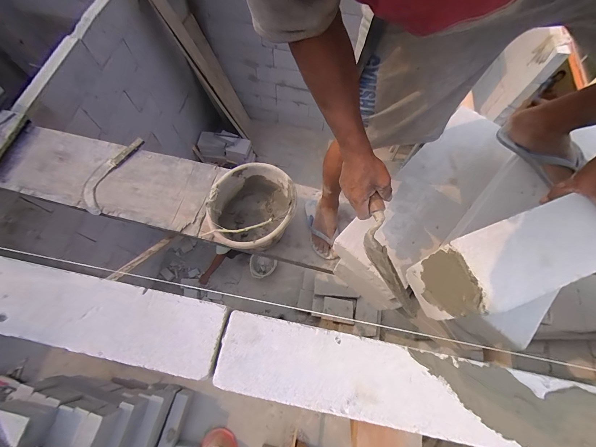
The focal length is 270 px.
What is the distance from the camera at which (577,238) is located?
1.155ft

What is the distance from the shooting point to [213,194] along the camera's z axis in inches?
31.46

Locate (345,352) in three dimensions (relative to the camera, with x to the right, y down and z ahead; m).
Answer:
(0.065, 0.178, 0.371)

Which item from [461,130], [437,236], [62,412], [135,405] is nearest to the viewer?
[437,236]

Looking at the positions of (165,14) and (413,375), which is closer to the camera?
(413,375)

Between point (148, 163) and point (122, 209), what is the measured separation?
0.219 meters

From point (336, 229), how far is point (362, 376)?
62.1 centimetres

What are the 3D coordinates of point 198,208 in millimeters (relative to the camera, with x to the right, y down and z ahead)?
(-384, -59, 1039)

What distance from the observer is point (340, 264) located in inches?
30.66

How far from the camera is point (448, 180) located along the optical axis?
2.408ft

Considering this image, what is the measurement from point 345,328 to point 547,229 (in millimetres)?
2550

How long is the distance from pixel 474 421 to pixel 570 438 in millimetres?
118

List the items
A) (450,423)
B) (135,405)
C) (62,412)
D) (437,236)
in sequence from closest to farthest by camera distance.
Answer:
(450,423) < (437,236) < (62,412) < (135,405)

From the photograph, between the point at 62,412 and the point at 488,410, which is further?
the point at 62,412

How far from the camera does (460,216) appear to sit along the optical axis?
690 millimetres

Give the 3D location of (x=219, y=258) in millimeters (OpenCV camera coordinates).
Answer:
(-769, 339, 2638)

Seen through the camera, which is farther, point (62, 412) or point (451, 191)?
point (62, 412)

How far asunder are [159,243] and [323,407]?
3.488ft

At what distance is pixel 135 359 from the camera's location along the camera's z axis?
1.185ft

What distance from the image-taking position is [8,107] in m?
1.275

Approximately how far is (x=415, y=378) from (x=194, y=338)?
0.306 metres

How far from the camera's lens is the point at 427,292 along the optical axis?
0.461 meters

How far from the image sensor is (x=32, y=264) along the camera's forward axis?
16.22 inches
